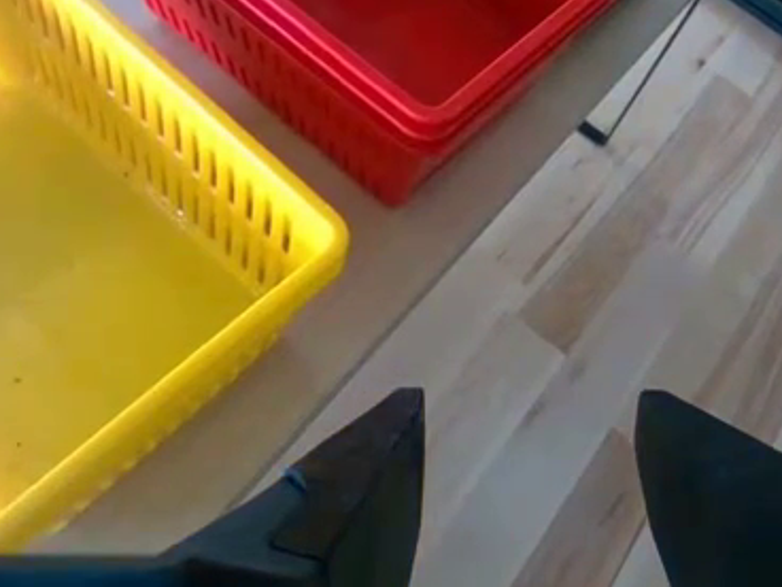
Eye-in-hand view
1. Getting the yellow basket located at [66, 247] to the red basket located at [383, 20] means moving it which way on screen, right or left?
right
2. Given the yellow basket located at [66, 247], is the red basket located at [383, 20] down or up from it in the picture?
up
